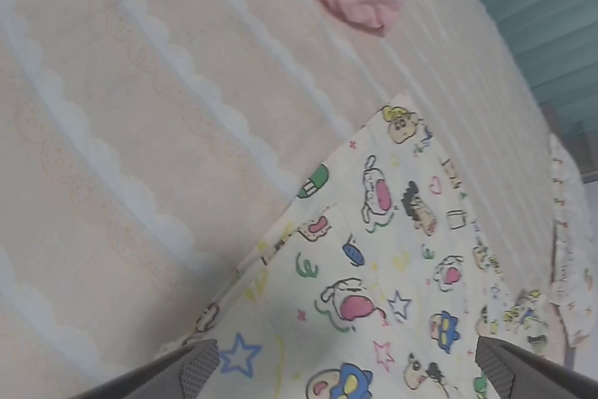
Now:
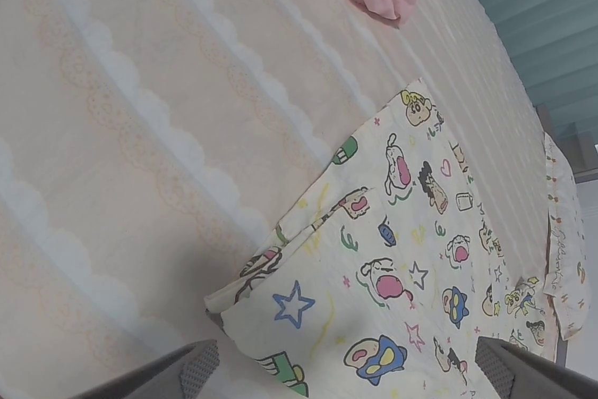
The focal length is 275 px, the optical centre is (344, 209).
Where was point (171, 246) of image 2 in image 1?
[126, 297]
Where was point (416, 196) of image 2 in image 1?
[398, 220]
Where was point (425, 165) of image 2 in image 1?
[411, 185]
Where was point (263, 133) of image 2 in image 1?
[220, 171]
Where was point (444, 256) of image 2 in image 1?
[431, 281]
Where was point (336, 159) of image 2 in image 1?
[302, 192]
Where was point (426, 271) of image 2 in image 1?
[409, 299]
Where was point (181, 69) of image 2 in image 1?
[132, 111]
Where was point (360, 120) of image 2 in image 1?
[334, 145]
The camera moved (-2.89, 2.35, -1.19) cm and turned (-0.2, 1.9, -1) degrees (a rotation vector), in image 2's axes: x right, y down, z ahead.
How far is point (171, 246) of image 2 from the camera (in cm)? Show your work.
Match in image 1: (126, 297)
Lens distortion: too large to triangulate
Depth ≈ 12.1 cm
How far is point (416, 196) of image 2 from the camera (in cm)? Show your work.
Match in image 1: (398, 220)
Lens distortion: small
Without the rotation = (398, 220) rotated by (0.2, -1.9, 1) degrees = (388, 220)
Parallax in x = 388 - 416 = -28 px
Pixels from centre = 388 - 344 = 44 px
Depth = (focal length * move right - pixels from centre * move ahead) / parallax = (275 * (-2.89) - 44 * (-1.19)) / (-28) = (-794.75 - (-52.36)) / (-28) = -742.39 / (-28) = 26.5 cm
